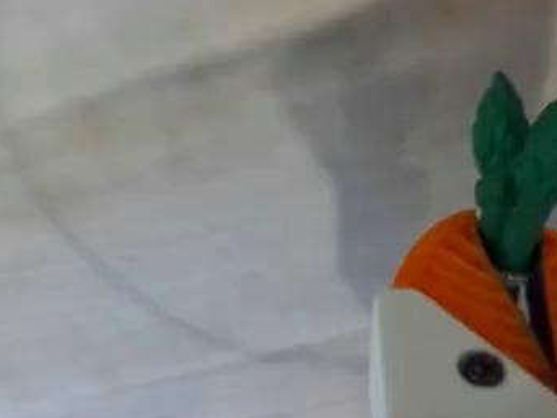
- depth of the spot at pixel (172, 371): 29.8 cm.
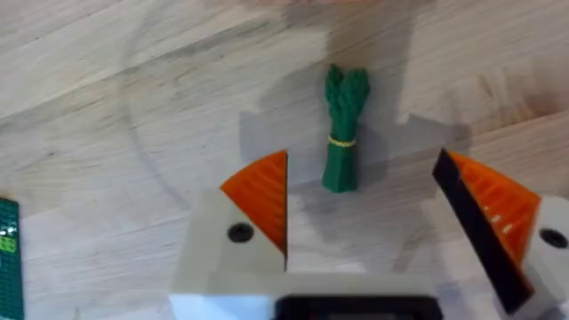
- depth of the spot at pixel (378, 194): 26.9 cm.
